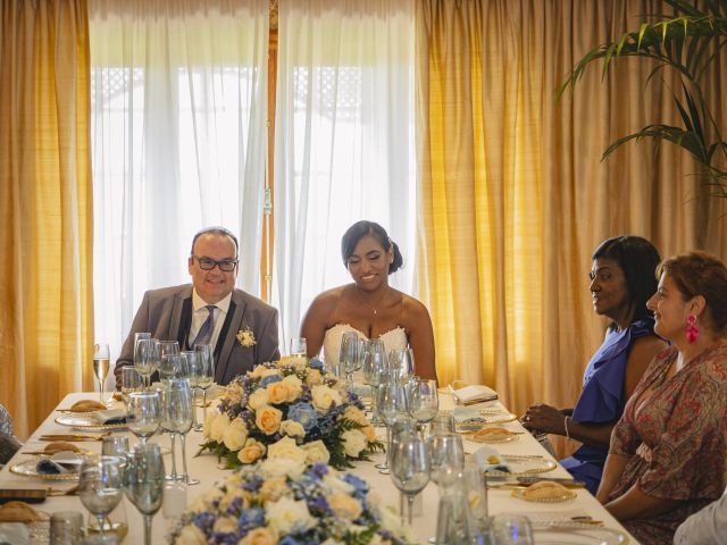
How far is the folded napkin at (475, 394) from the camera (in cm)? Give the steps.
Endpoints: (455, 398), (495, 391)
Real size ≈ 15.7 cm
Size in the image = sqrt((495 - 455)^2 + (398 - 391)^2) = 41 px
Focal length ≈ 970 px
Distance from the camera = focal length * real size / size in the image = 970 * 15.7 / 41 = 371.4 cm
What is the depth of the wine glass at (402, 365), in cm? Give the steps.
Endpoints: (401, 349), (401, 383)
Real size ≈ 11.8 cm
Size in the image = 383 - 349 = 34 px
Distance from the camera = focal length * real size / size in the image = 970 * 11.8 / 34 = 336.6 cm
